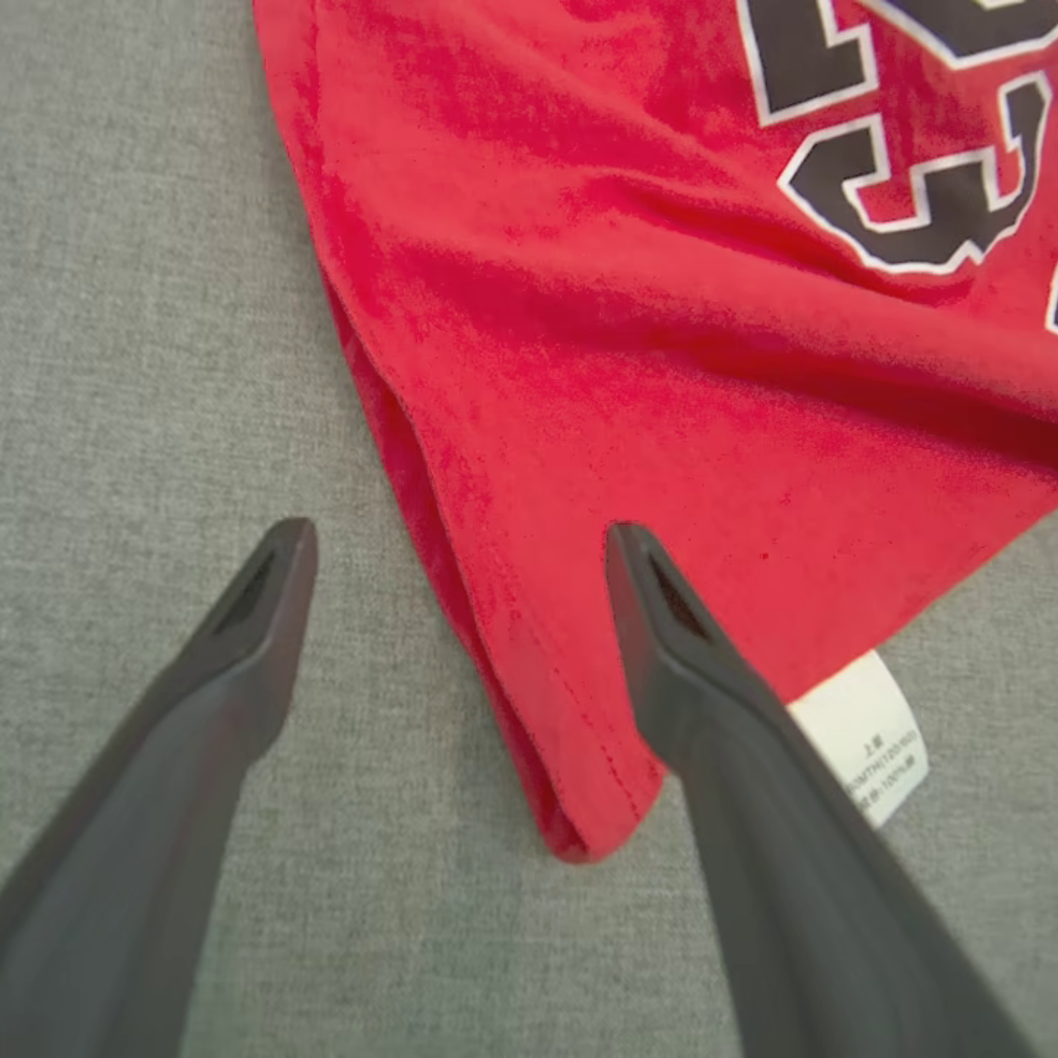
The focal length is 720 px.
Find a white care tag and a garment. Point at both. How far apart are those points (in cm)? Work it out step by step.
White care tag: pixel (863, 735), depth ≈ 15.2 cm
Garment: pixel (736, 369), depth ≈ 16.9 cm
Gap in the image plane ≈ 8.4 cm
Depth gap = 16.9 − 15.2 = 1.7 cm
Total distance = √(gap in the image plane² + depth gap²) = √(8.4² + 1.7²) = 8.6 cm
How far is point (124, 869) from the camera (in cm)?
6.1
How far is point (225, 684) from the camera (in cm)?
7.7
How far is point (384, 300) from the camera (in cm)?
15.6
